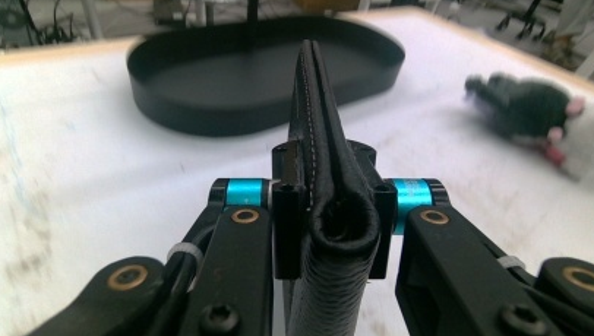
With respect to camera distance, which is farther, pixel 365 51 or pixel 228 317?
pixel 365 51

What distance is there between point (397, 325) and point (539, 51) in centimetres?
325.0

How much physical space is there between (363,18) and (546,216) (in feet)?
1.399

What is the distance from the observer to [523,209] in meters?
0.240

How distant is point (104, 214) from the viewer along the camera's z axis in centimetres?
18.5

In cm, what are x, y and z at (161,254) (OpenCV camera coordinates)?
(-7.4, 4.7, 17.2)

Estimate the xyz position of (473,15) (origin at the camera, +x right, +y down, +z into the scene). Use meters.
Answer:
(1.733, -1.506, 3.111)

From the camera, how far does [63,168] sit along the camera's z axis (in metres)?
0.205

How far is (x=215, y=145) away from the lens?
0.242m

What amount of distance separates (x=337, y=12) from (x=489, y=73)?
2.325 metres

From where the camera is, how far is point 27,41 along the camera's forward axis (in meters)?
1.209

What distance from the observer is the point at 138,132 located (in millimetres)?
240

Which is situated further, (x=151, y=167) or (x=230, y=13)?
(x=230, y=13)

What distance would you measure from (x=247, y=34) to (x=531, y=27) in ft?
11.679

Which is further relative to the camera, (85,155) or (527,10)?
(527,10)

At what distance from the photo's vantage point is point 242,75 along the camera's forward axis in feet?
1.068

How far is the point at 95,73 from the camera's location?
29.0cm

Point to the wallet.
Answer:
(315,100)
